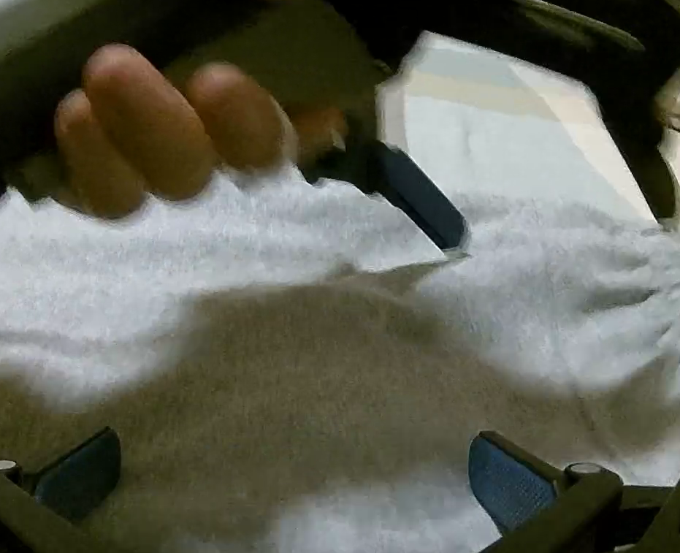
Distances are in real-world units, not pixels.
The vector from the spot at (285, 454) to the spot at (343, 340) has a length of 5 cm.
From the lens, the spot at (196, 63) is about 11 cm away.
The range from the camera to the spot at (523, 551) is 6 cm.
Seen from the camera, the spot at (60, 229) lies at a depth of 25 cm.
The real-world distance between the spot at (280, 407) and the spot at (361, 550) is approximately 5 cm.
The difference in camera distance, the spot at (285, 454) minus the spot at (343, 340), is -4 cm.
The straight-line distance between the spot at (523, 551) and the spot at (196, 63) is 11 cm.
